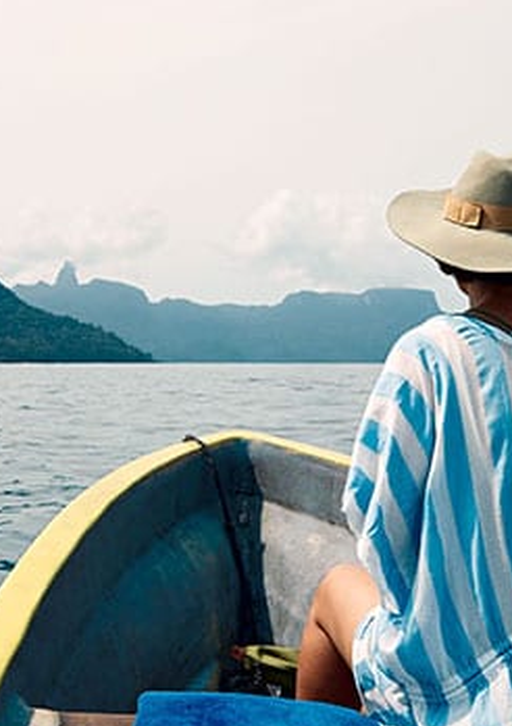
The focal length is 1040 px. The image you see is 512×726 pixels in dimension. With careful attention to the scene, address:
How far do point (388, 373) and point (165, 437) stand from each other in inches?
771

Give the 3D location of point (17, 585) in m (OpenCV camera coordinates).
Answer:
(-0.64, 0.60, 2.78)

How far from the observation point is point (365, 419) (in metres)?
2.35

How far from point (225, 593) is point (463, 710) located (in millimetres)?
2542

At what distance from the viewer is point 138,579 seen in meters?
3.84

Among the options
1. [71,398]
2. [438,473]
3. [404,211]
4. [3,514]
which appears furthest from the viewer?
[71,398]

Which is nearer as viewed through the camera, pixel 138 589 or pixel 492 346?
pixel 492 346

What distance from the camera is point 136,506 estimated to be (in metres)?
4.03

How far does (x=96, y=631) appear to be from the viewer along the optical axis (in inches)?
131

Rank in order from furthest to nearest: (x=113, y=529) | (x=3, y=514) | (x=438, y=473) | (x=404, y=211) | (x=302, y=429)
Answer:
(x=302, y=429)
(x=3, y=514)
(x=113, y=529)
(x=404, y=211)
(x=438, y=473)

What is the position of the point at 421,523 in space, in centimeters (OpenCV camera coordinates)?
(34, 34, 226)

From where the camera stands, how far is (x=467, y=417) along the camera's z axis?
2.16 metres

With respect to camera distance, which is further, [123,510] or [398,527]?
[123,510]

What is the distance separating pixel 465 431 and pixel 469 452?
42 millimetres

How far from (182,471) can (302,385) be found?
5352cm

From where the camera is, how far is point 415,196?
2.67m

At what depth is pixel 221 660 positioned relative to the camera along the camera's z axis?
4468 mm

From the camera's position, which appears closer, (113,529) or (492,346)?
(492,346)

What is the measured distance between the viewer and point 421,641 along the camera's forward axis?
2177mm

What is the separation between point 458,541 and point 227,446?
2.93 meters

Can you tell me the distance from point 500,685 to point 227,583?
2669 millimetres

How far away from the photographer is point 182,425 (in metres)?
26.0

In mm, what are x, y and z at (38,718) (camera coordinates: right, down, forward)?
(-488, 795, 2343)
